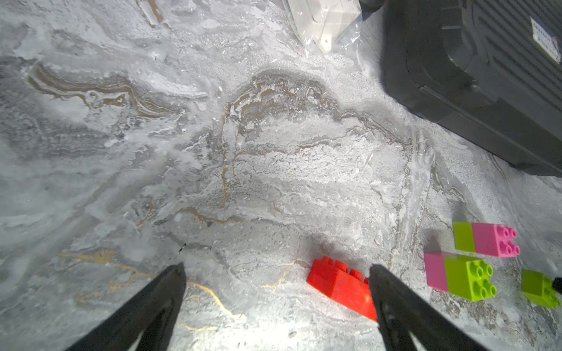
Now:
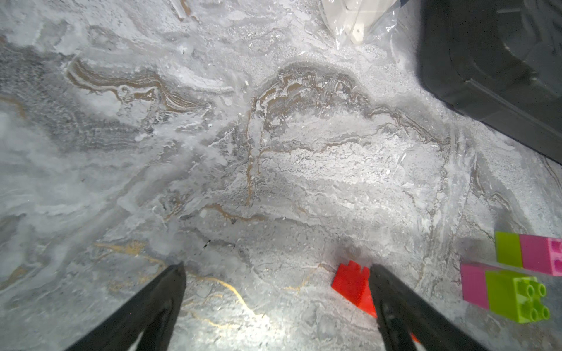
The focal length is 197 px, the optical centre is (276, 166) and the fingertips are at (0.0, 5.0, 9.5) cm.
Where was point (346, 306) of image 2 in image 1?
[321, 299]
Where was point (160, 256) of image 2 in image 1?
[132, 262]
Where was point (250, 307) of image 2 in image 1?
[228, 308]
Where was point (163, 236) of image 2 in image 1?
[135, 242]
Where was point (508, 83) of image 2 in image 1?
[455, 89]
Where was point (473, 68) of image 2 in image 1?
[425, 76]
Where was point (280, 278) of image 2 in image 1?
[257, 277]
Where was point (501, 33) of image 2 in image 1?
[445, 46]
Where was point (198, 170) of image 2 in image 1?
[172, 175]
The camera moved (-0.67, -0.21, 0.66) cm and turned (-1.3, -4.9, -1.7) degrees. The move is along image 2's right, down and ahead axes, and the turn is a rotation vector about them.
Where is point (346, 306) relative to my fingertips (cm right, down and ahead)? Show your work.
Match in image 1: (321, 299)
Lens distortion: small, but non-square pixels can throw off triangulation
Estimated depth ≈ 15.7 cm
Right of the camera ≈ 5.6 cm
Down from the camera ≈ 10.5 cm
From the fingertips = (right, down, depth) - fingertips = (5.6, 10.5, 15.7) - (0.0, 5.0, 9.5) = (5.6, 5.5, 6.2) cm
Between the fingers? no
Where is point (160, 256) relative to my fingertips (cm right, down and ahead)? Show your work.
Match in image 1: (132, 262)
Lens distortion: small
With the camera's turn undone = (132, 262) rotated by (1.3, 4.9, 1.7) degrees = (155, 248)
Disparity in y = 248 - 256 = -8 px, too small to triangulate
Estimated depth ≈ 12.5 cm
Right of the camera ≈ -7.4 cm
Down from the camera ≈ 5.4 cm
From the fingertips = (right, down, depth) - fingertips = (-7.4, 5.4, 12.5) - (0.0, 5.0, 9.5) = (-7.4, 0.4, 3.0) cm
Between the fingers? no
